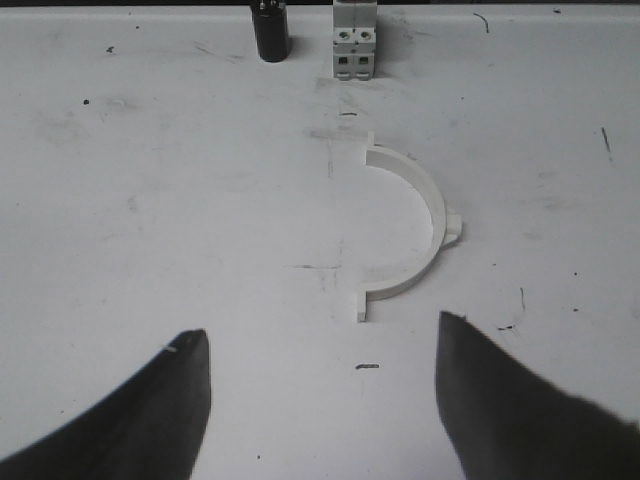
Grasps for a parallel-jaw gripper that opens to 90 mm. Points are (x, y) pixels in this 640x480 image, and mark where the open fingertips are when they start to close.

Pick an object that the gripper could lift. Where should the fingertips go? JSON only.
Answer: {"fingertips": [[416, 226], [473, 230]]}

